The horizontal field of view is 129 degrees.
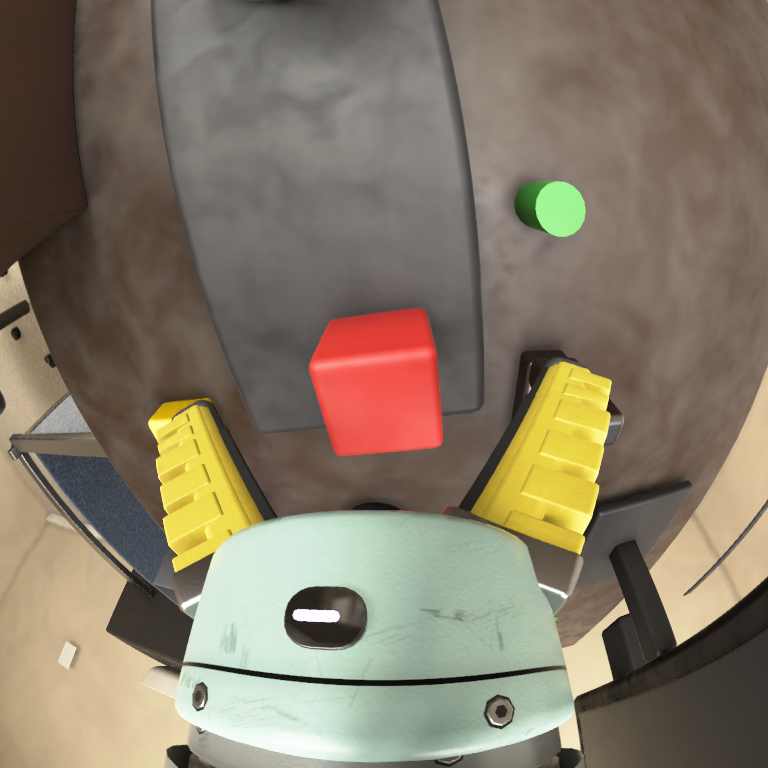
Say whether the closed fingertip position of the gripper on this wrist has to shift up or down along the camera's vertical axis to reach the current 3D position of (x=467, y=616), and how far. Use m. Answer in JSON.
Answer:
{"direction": "down", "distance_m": 0.016}

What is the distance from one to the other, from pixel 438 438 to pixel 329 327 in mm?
71

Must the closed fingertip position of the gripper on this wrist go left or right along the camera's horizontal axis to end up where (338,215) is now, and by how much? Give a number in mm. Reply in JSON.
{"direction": "left", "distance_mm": 18}

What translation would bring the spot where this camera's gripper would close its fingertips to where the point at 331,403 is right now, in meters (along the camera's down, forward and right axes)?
(-0.003, 0.018, -0.019)

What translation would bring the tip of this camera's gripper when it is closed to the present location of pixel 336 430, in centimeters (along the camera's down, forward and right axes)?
(0.9, 2.5, -1.8)

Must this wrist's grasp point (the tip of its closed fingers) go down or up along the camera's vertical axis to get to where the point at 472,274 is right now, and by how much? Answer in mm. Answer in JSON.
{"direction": "up", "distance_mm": 64}

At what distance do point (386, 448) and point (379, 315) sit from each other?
0.062 metres

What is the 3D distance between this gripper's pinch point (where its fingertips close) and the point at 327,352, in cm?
3.4

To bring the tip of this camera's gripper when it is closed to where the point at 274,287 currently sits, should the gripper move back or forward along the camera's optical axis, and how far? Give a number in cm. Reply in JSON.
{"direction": "forward", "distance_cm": 4.3}

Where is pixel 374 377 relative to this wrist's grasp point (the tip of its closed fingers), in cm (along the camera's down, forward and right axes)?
(-1.3, 1.1, -0.1)

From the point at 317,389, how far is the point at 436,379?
0.153 ft

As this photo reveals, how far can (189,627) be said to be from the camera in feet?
2.583

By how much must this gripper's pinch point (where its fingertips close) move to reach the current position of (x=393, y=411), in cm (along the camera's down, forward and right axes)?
(0.0, 1.9, 0.6)

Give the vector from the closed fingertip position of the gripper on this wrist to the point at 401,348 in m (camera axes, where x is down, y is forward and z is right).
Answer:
(-0.024, 0.008, 0.009)

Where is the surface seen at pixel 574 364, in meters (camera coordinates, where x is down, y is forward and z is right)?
(-0.006, 0.098, 0.061)

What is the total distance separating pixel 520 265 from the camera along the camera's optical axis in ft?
0.550

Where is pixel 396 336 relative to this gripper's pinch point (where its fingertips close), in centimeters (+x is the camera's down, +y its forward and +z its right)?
(-3.0, 1.8, 0.7)

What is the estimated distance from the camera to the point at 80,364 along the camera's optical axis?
0.210 m

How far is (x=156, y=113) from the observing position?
0.394 ft

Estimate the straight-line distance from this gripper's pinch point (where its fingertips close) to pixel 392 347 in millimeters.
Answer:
27
